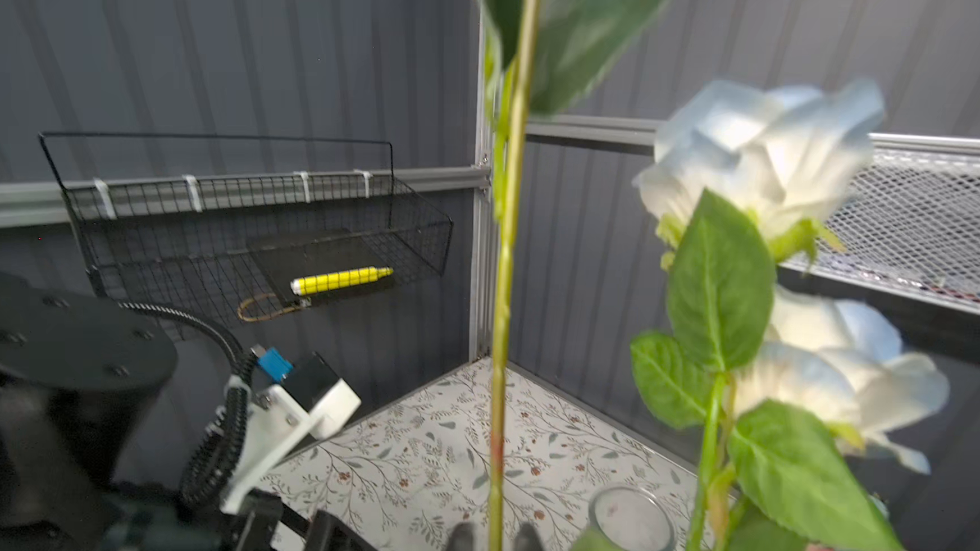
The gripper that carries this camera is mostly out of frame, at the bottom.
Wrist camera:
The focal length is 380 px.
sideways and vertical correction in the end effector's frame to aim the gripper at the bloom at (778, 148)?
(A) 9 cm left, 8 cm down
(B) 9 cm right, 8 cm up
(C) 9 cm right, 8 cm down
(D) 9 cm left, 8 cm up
B
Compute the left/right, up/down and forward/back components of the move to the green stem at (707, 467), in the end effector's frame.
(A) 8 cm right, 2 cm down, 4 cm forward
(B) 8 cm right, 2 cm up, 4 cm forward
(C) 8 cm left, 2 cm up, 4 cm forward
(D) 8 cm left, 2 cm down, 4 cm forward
A
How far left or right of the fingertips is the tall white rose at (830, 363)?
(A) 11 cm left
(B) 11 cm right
B
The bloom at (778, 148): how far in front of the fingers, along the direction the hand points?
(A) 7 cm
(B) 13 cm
A
